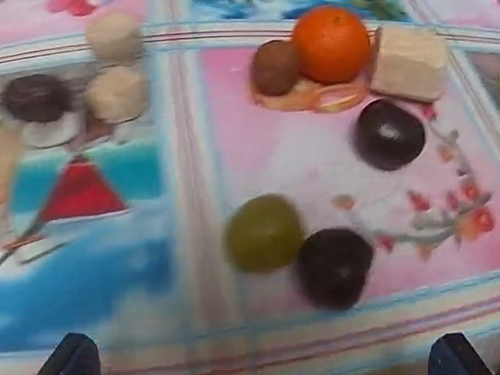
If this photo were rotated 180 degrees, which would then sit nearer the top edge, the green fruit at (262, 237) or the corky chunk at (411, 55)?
the green fruit
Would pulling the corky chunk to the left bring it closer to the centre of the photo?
yes
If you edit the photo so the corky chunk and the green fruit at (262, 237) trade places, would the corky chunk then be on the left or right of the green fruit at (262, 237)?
left
